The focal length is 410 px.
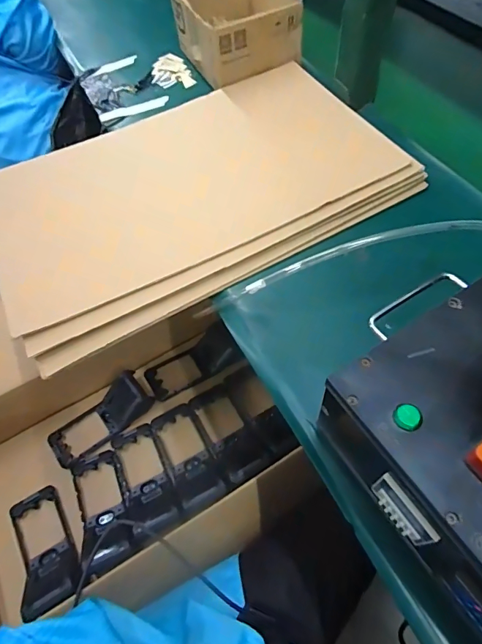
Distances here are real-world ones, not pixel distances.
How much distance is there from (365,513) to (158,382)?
484 mm

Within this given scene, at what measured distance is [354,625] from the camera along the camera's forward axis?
2.948ft

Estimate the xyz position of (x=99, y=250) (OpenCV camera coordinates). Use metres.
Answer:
(-0.216, -0.109, 0.629)

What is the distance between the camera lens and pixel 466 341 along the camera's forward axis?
294 millimetres

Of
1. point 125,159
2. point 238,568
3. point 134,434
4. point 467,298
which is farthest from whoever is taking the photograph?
point 134,434

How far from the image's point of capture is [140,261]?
0.672 m

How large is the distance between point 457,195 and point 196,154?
391 mm

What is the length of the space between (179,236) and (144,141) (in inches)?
6.06

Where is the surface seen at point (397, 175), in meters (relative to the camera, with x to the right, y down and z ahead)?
(0.192, -0.180, 0.507)

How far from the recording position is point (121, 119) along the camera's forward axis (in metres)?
0.667

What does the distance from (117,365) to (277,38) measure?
0.595 metres

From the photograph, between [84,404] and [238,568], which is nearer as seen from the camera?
[238,568]

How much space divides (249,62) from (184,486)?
0.659 m

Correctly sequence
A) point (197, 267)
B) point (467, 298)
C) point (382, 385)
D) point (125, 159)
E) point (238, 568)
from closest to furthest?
point (382, 385) → point (467, 298) → point (197, 267) → point (238, 568) → point (125, 159)

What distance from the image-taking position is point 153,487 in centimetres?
65.1

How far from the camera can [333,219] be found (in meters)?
0.497

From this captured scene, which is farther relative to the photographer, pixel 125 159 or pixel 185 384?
pixel 185 384

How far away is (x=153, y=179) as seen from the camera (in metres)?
0.649

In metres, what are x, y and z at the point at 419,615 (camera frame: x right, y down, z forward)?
(0.131, 0.215, 0.300)

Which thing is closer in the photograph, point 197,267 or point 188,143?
point 197,267

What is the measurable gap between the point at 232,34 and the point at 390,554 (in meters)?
0.678

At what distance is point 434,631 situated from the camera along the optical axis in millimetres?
294

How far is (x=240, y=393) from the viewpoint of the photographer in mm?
724
